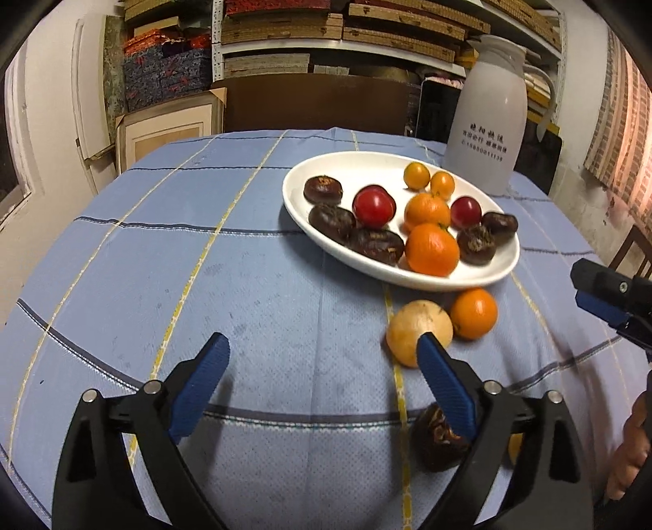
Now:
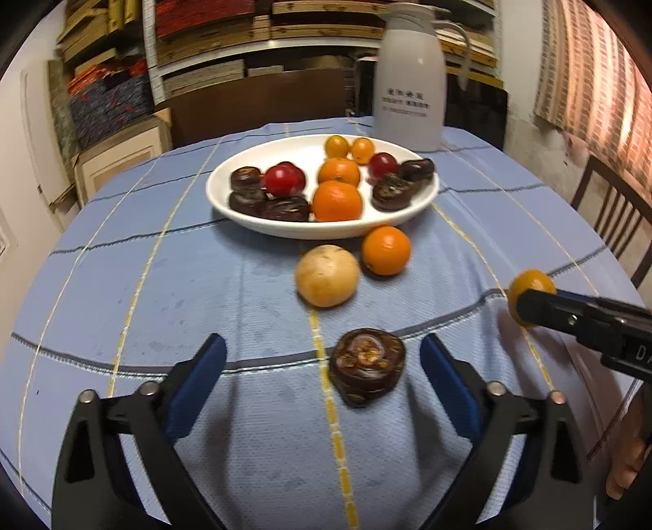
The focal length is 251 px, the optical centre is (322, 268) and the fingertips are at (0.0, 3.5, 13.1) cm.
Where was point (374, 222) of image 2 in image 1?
[468, 282]
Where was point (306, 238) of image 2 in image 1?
[394, 283]
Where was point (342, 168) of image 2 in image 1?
[435, 208]
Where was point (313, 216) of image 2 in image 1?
[403, 258]
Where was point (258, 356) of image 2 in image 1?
[338, 413]
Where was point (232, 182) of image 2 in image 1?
[309, 191]
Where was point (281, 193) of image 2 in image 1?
[374, 223]
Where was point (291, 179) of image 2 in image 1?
[386, 211]
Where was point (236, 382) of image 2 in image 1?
[311, 439]
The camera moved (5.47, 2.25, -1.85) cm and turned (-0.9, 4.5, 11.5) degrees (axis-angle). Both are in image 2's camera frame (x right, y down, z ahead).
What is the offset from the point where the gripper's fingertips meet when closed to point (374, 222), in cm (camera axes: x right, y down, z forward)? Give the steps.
Match in image 1: (468, 282)
Lens distortion: too large to triangulate
Depth ≈ 17.8 cm
Right of the camera = (x - centre x) * depth / focal length = (374 - 322) * 17.8 / 251 = 3.7 cm
Down from the camera = (y - centre y) * depth / focal length = (222 - 268) * 17.8 / 251 = -3.3 cm
Offset = (right, down, depth) - fingertips = (3.7, -3.3, 17.8) - (0.0, 3.5, 13.1) = (3.7, -6.8, 4.7) cm
Between the fingers? no
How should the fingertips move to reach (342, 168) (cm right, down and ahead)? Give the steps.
Match in image 1: (435, 208)
Lens distortion: too large to triangulate
Depth ≈ 23.3 cm
Right of the camera ≈ 2.0 cm
Down from the camera ≈ -9.9 cm
Offset = (right, down, depth) - fingertips = (2.0, -9.9, 23.3) - (0.0, 3.5, 13.1) = (2.0, -13.4, 10.2) cm
Between the fingers? no
